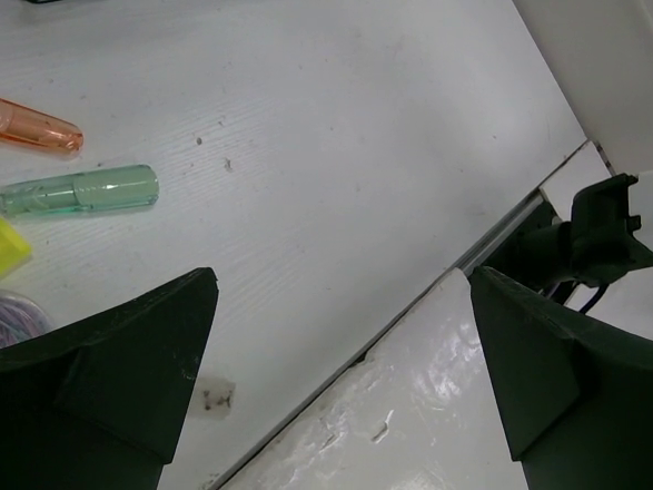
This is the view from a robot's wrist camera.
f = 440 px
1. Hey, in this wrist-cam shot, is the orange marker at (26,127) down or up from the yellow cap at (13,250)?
up
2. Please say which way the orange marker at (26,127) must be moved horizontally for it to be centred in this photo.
right
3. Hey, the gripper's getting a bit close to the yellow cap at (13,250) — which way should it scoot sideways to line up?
left
